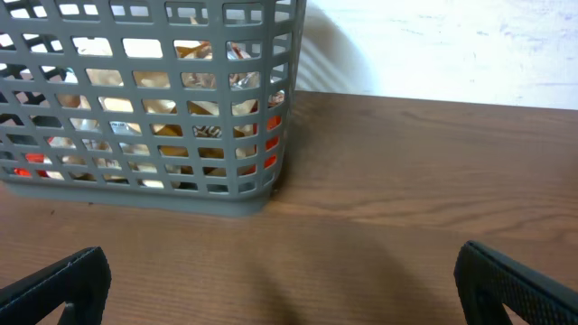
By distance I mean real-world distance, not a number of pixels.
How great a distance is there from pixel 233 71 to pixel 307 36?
1.283ft

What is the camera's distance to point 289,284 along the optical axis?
0.860 ft

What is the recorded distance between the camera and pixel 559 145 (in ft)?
1.491

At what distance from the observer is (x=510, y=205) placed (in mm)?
348

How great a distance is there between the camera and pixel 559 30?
19.02 inches

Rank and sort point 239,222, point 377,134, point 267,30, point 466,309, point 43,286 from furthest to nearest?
point 377,134 → point 239,222 → point 267,30 → point 466,309 → point 43,286

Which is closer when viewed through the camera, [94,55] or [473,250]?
[473,250]

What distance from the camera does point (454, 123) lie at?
509 mm

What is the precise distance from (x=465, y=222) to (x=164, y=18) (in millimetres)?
348

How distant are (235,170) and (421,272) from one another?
199 millimetres

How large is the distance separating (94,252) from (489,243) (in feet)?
1.144

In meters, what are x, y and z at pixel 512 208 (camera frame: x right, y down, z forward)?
(0.268, 0.056, 0.344)

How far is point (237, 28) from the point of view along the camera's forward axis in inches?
7.30

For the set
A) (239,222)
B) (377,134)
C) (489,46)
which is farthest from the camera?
(489,46)

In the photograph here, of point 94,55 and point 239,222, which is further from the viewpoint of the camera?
point 239,222

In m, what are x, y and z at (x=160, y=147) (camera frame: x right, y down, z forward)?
(-0.111, -0.012, 0.257)

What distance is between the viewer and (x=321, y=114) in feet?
1.726

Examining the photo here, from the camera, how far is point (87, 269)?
85mm

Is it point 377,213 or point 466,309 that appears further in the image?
point 377,213

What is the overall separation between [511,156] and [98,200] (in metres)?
0.559

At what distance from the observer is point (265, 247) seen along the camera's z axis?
29.4cm

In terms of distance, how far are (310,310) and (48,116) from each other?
282 millimetres

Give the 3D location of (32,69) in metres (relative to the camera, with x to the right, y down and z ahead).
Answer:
(-0.187, -0.067, 0.214)
